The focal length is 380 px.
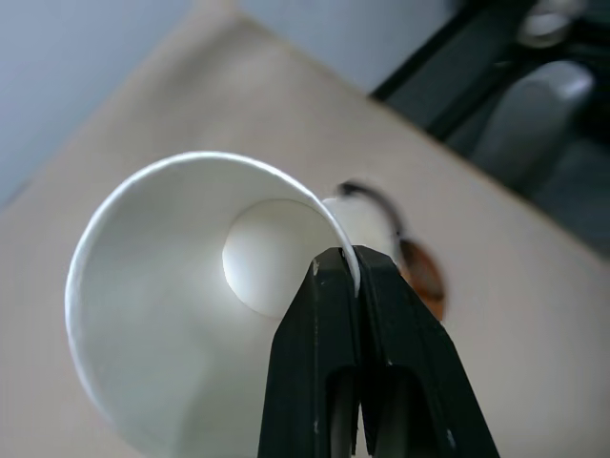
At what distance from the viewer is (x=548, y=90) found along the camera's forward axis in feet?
1.17

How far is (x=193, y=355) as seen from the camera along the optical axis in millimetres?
115

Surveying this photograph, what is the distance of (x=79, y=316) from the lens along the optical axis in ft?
0.27

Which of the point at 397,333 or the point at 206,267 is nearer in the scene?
the point at 397,333

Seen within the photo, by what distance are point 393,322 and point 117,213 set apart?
6.2 cm

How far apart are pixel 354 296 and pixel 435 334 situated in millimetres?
16

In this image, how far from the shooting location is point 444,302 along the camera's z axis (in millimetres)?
286

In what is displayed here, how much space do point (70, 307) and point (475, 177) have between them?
307 mm

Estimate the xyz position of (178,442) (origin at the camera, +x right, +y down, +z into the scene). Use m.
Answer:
(-0.029, 0.049, 0.086)

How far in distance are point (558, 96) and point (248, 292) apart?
37.0 cm

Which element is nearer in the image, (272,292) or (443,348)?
(443,348)

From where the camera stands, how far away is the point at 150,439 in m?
0.08

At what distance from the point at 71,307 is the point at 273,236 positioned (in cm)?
7.4

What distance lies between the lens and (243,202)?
13.6cm

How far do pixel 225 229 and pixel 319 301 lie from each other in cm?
8.1

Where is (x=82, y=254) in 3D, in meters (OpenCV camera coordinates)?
(-0.048, 0.005, 0.081)

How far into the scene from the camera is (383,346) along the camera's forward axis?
61 mm

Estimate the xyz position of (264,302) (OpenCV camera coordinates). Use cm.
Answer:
(-1.6, 2.8, 14.7)

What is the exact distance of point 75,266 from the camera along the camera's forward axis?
81 millimetres

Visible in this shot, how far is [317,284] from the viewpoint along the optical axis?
0.234ft
